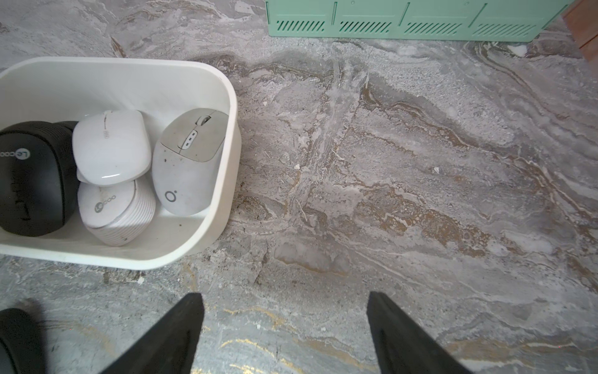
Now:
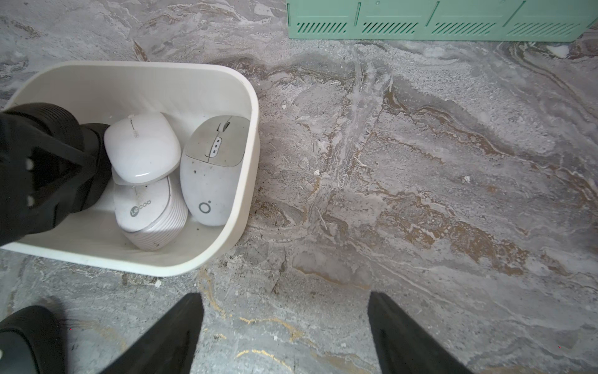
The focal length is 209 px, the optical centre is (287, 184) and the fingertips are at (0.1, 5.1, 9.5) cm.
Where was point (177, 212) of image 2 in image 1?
[144, 206]
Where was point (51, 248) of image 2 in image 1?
[28, 247]
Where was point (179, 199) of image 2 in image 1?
[147, 192]
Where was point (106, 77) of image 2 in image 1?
[80, 74]
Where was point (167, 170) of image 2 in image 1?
[138, 173]
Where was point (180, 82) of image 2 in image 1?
[158, 78]
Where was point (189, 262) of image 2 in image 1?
[168, 255]
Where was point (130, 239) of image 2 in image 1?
[96, 235]
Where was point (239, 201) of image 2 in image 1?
[218, 195]
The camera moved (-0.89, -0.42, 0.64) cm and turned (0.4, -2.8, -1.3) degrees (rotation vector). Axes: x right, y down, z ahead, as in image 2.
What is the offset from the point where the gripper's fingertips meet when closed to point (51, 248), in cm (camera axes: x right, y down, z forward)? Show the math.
Same point in image 1: (28, 247)
Lens distortion: small
With the camera's turn undone = (28, 247) rotated by (-0.4, 2.8, 1.3) degrees = (51, 240)
Disparity in y = 240 − 248 = -8 px, too small to triangulate
Depth by eye ≈ 14.6 cm
Right of the camera ≈ -16.5 cm
Down from the camera ≈ 4.2 cm
Offset = (right, down, depth) − fingertips = (-16.5, 4.2, 14.6) − (0.1, 5.1, 9.5) = (-16.6, -0.9, 5.1) cm
Between the fingers? no
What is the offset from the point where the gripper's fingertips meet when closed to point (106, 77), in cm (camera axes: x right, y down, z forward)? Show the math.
Same point in image 1: (80, 74)
Lens distortion: small
With the camera's turn undone = (80, 74) rotated by (-0.4, 2.8, 1.3) degrees = (102, 76)
Disparity in x = 102 − 106 = -4 px, too small to triangulate
Depth by eye ≈ 21.6 cm
Right of the camera ≈ -18.6 cm
Down from the camera ≈ -10.3 cm
Offset = (right, down, depth) − fingertips = (-18.6, -10.3, 21.6) − (0.1, 5.1, 9.5) = (-18.7, -15.4, 12.1) cm
Between the fingers? no
